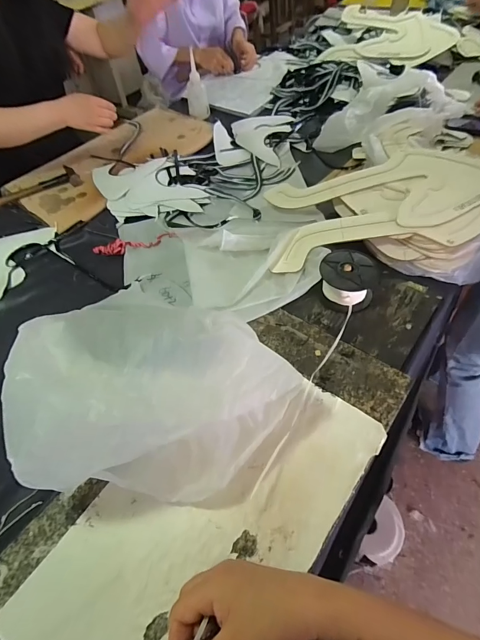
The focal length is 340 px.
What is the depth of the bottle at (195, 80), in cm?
99.9
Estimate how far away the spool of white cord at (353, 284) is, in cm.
58.6
